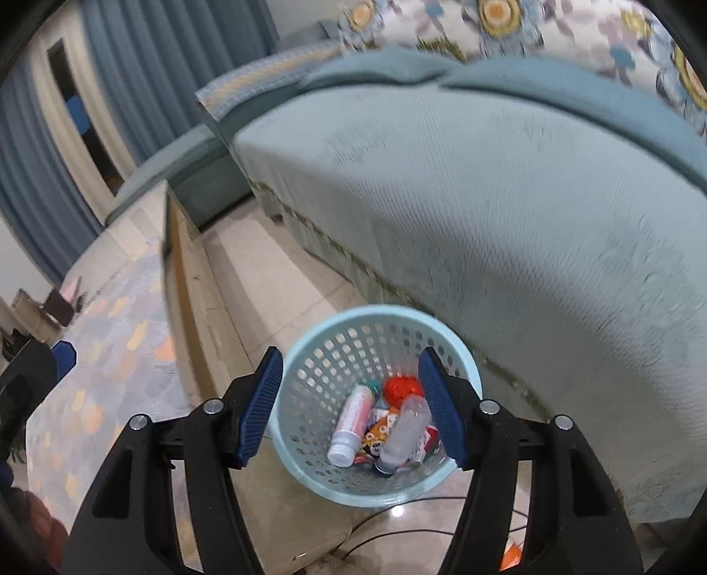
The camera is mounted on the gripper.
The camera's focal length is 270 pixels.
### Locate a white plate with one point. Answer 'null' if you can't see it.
null

